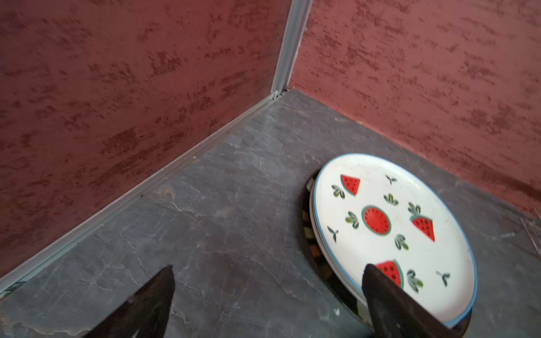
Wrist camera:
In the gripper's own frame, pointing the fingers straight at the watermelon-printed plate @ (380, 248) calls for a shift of 13.6 centimeters to the right and 9.7 centimeters down.
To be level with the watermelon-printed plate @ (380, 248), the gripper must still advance 10.1 centimeters.
